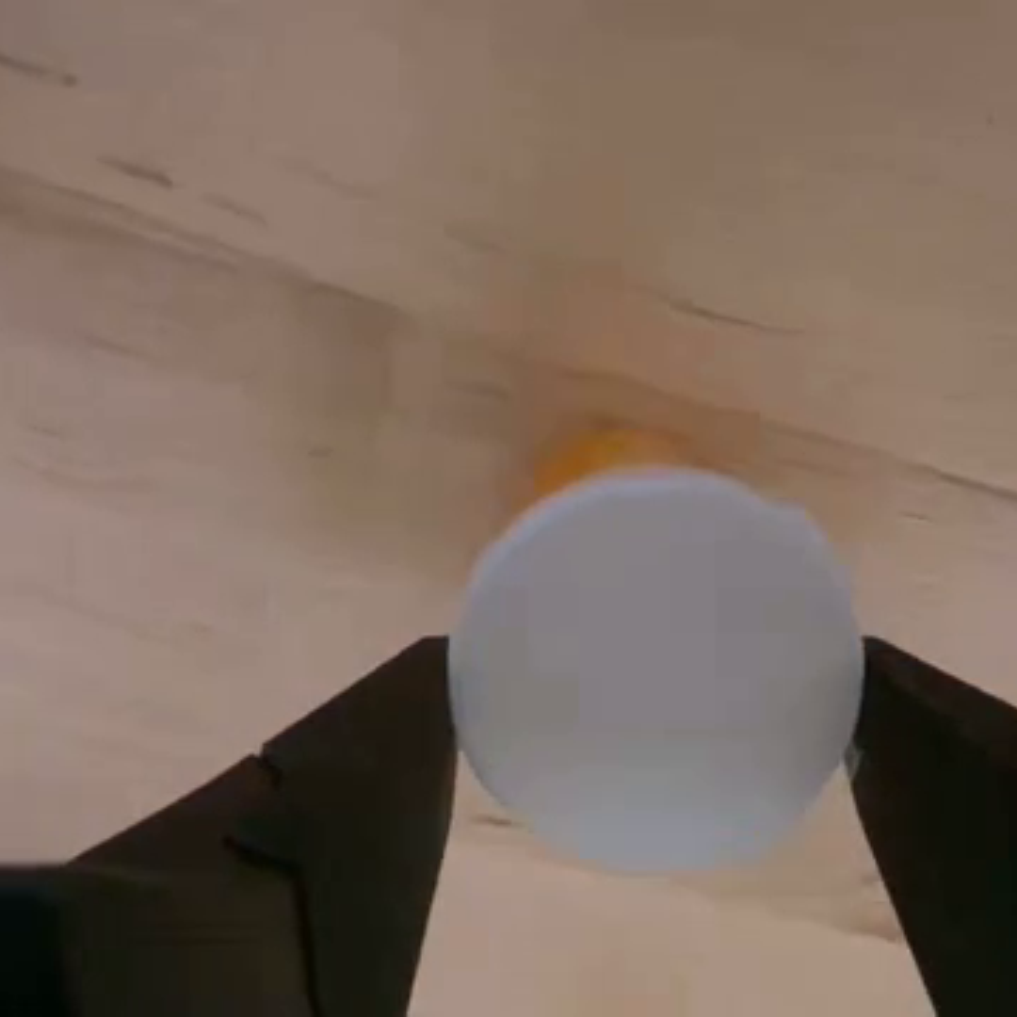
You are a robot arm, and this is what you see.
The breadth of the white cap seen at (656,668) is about 4.4 centimetres.
